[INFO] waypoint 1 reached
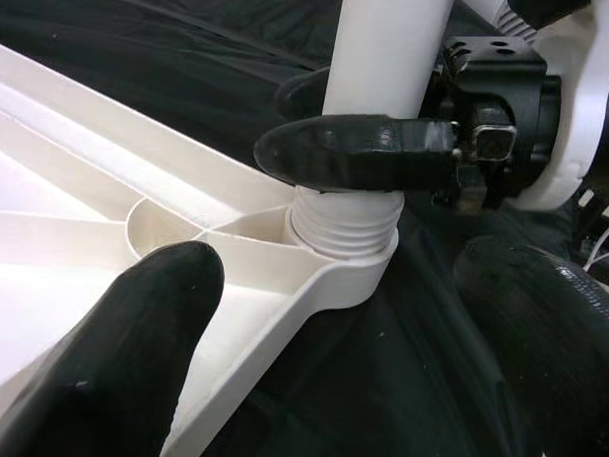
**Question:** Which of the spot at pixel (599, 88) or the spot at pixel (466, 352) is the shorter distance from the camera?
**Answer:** the spot at pixel (599, 88)

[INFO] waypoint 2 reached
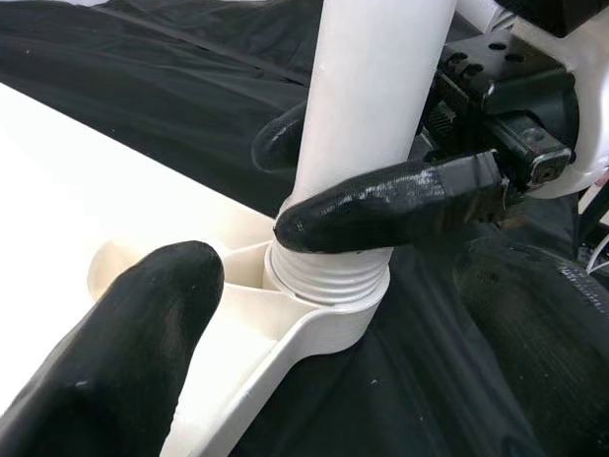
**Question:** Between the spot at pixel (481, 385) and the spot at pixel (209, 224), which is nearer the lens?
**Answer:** the spot at pixel (481, 385)

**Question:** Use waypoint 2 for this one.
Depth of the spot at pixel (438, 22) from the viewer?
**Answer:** ~0.118 m

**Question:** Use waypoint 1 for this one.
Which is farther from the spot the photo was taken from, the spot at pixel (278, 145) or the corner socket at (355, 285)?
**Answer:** the corner socket at (355, 285)

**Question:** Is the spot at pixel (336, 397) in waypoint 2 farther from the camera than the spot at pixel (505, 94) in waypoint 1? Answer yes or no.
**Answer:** yes

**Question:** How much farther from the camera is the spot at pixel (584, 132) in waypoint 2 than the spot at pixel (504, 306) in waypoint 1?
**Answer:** 0.056 m

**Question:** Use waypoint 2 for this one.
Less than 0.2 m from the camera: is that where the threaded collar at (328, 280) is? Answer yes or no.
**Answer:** yes

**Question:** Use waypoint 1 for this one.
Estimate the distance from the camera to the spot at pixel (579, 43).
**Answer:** ~0.122 m

